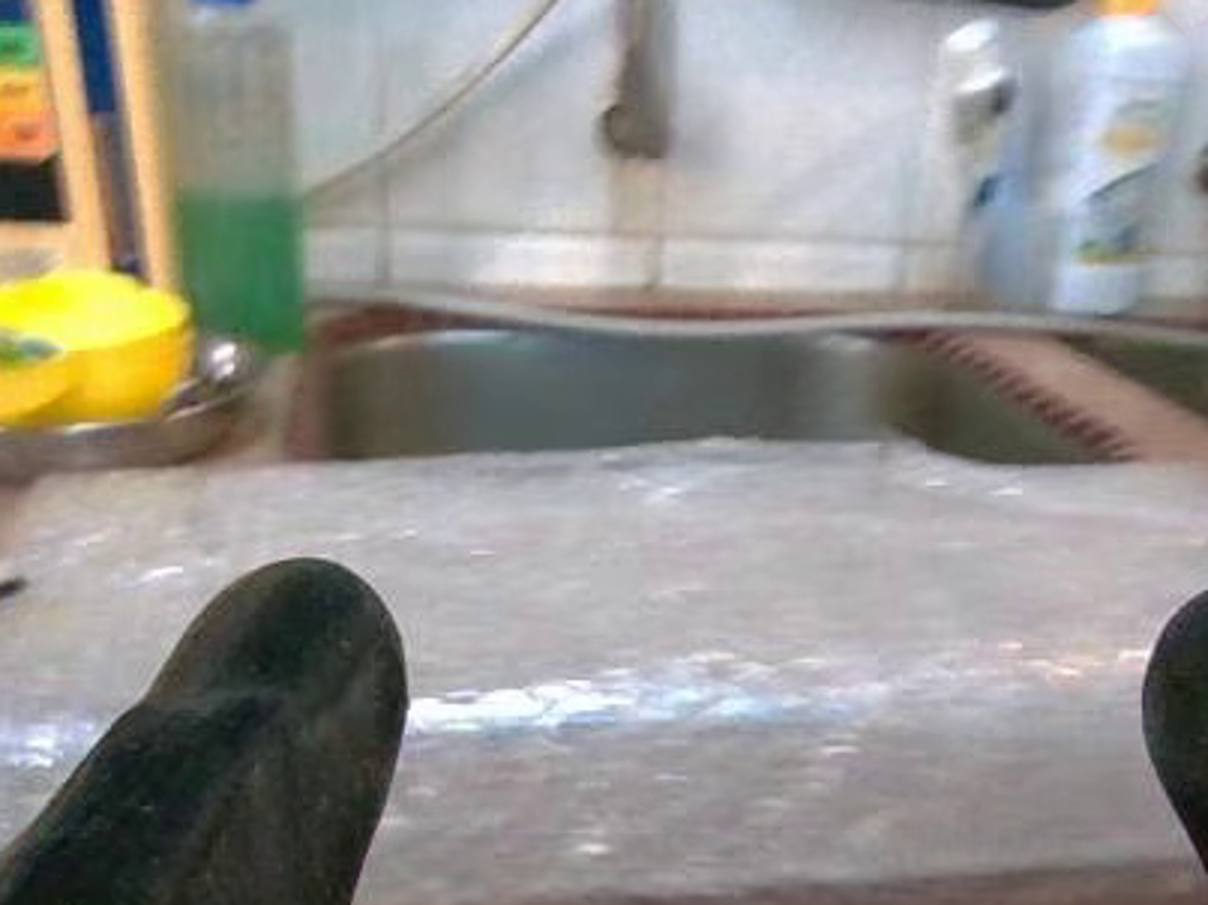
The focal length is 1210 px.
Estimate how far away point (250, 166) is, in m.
0.615
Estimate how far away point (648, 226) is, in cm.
86.1
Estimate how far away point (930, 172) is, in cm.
89.5
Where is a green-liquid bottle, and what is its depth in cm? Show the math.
Position in the image: (235, 157)
Endpoints: (179, 142), (296, 134)
Size in pixels = sqrt((296 - 179)^2 + (142 - 134)^2) = 117 px
Actual size: about 5.7 cm
Distance from the camera = focal length * actual size / size in pixels = 1210 * 5.7 / 117 = 58.9 cm
